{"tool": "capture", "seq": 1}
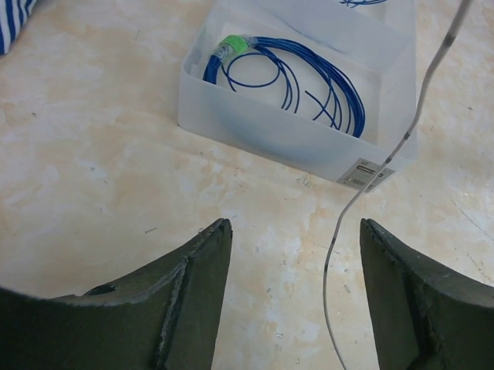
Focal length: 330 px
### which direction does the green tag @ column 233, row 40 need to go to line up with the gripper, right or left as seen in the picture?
right

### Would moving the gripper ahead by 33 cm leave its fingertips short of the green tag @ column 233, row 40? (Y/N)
N

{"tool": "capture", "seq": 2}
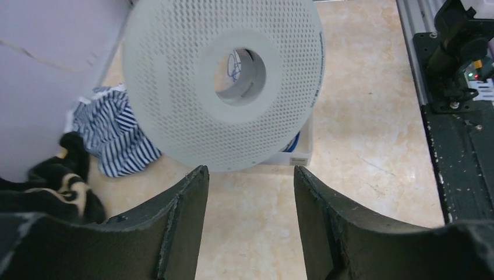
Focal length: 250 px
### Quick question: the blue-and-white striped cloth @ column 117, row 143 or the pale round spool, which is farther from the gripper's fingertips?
the blue-and-white striped cloth

